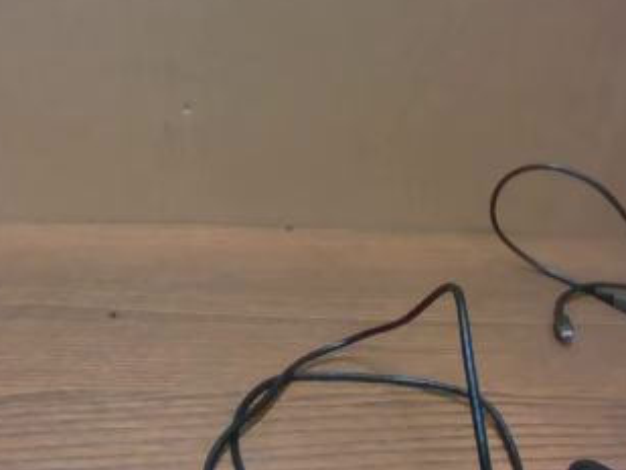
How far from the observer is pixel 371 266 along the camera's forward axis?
584 mm

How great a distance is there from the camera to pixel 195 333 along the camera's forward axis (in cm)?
45.4

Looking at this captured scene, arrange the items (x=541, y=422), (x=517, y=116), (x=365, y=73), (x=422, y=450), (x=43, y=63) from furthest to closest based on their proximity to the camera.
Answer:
1. (x=517, y=116)
2. (x=365, y=73)
3. (x=43, y=63)
4. (x=541, y=422)
5. (x=422, y=450)

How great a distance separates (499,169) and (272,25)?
25.7 cm

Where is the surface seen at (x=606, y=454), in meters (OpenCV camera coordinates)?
(0.166, 0.125, 0.390)

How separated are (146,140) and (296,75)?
0.481 ft

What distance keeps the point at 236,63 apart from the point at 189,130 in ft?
0.238

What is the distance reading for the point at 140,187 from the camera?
1.981 ft

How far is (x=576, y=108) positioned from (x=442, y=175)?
13.5 centimetres

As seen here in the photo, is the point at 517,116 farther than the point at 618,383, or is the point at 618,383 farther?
the point at 517,116

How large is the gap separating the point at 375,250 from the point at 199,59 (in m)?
0.232

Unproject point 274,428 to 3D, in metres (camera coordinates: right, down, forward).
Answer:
(-0.023, 0.111, 0.375)

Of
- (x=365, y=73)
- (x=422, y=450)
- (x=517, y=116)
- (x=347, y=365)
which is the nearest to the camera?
(x=422, y=450)

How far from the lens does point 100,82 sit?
22.11 inches

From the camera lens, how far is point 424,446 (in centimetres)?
37.7

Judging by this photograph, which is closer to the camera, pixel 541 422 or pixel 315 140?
pixel 541 422

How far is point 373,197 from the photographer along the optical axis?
0.644 metres

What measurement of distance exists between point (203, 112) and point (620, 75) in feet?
1.254

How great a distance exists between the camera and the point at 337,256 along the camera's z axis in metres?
0.594

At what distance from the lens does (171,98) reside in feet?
1.893

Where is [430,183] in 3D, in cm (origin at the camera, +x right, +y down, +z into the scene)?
(11.0, -4.9, 64.8)

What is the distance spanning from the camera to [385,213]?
653 mm

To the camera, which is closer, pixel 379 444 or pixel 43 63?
pixel 379 444
